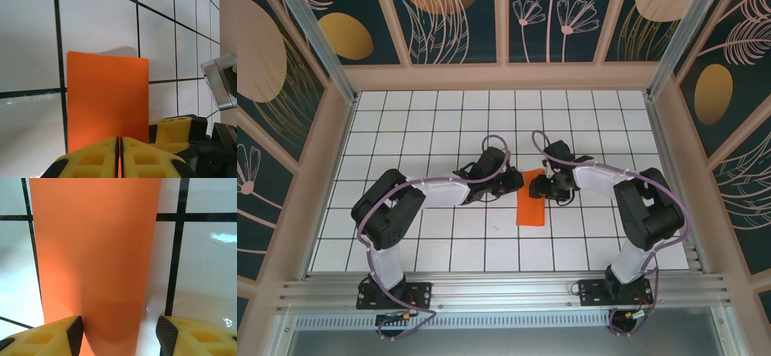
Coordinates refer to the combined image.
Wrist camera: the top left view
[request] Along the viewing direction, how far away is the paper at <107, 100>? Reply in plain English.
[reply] Around 14.1 cm.
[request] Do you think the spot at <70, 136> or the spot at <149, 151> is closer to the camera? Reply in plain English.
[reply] The spot at <149, 151> is nearer the lens.
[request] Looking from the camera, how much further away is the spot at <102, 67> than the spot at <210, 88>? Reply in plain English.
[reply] It's 2.1 cm farther away.
